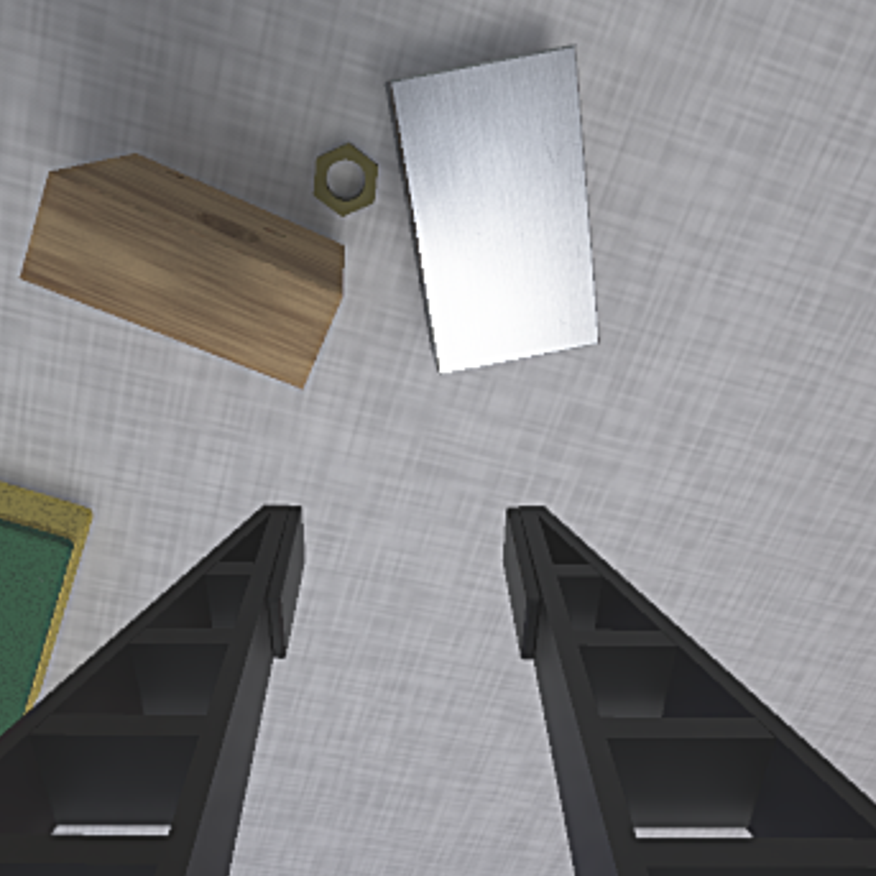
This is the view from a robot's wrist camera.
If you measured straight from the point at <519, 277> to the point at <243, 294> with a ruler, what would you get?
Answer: Approx. 4 inches.
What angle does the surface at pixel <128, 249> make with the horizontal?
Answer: Approx. 0°.
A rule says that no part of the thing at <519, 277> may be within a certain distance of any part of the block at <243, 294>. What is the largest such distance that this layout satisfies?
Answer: Approx. 1 inch.
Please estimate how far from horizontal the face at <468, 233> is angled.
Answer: Approx. 0°.
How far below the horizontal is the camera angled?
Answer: Approx. 64°.
